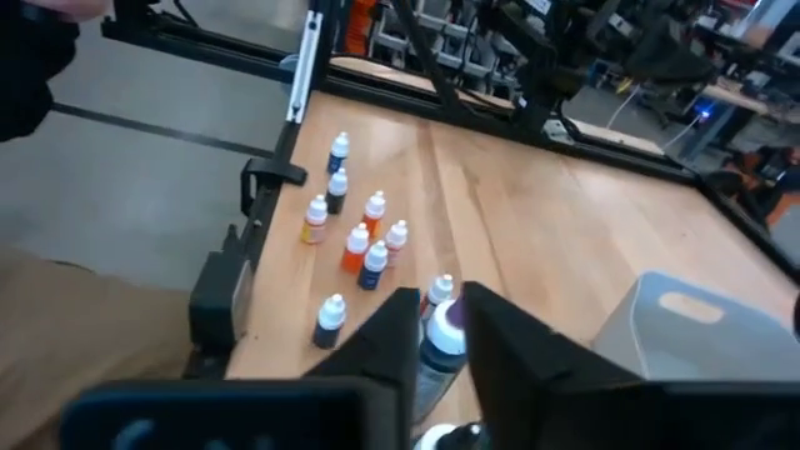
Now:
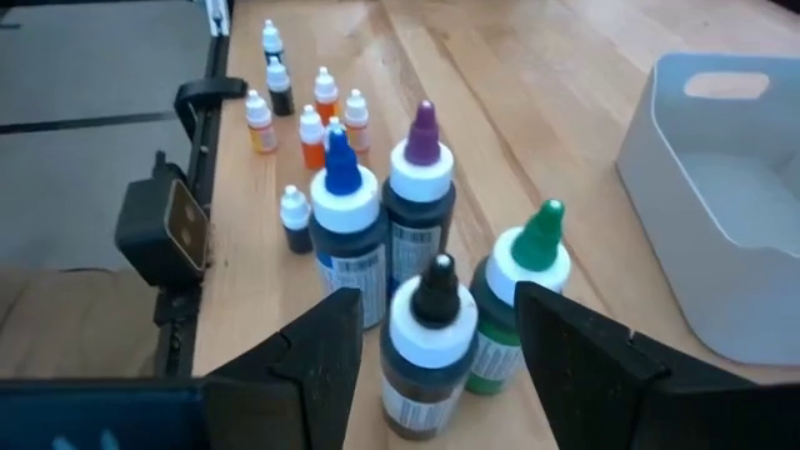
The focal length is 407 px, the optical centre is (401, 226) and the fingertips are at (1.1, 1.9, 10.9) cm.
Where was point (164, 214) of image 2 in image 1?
[234, 290]
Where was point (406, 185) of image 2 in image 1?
[438, 337]
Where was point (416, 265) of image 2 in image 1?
[421, 396]
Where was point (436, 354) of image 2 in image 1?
out of view
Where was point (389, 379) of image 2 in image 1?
out of view
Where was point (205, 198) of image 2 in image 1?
[250, 270]
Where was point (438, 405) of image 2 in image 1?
out of view
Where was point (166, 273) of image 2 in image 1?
[212, 336]
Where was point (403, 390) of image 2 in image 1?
out of view
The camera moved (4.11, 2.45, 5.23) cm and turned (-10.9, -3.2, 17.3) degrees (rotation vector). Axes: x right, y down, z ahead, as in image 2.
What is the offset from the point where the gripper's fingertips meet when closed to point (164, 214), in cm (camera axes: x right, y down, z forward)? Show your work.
In image 1: (234, 290)
Lens distortion: small
Without the rotation = (234, 290) rotated by (10.9, 3.2, -17.3) degrees = (277, 254)
Disparity in x = 277 - 164 = 113 px
Pixels from centre = 277 - 401 = -124 px
Depth = (focal length * move right - pixels from centre * move ahead) / disparity = (407 * 4.11 - (-124) * 5.23) / 113 = (1672.77 - (-648.52)) / 113 = 2321.29 / 113 = 20.5 cm
Right of the camera: about -12.1 cm
Down from the camera: about -0.6 cm
Offset = (right, down, depth) - fingertips = (-12.1, -0.6, 20.5) - (1.1, 1.9, 10.9) = (-13.2, -2.5, 9.6) cm
Would closing now pinch that exact spot? no
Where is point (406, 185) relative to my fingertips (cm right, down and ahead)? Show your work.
In image 1: (438, 337)
Lens distortion: small
Without the rotation = (438, 337) rotated by (10.9, 3.2, -17.3) degrees = (479, 240)
Disparity in x = 479 - 406 = 73 px
Pixels from centre = 479 - 401 = 78 px
Depth = (focal length * move right - pixels from centre * move ahead) / disparity = (407 * 4.11 - 78 * 5.23) / 73 = (1672.77 - 407.94) / 73 = 1264.83 / 73 = 17.3 cm
Right of the camera = (x - centre x) * depth / focal length = (406 - 401) * 17.3 / 407 = 0.2 cm
Down from the camera = (y - centre y) * depth / focal length = (185 - 226) * 17.3 / 407 = -1.7 cm
Offset = (right, down, depth) - fingertips = (0.2, -1.7, 17.3) - (1.1, 1.9, 10.9) = (-0.9, -3.6, 6.4) cm
Would closing now pinch that exact spot? no
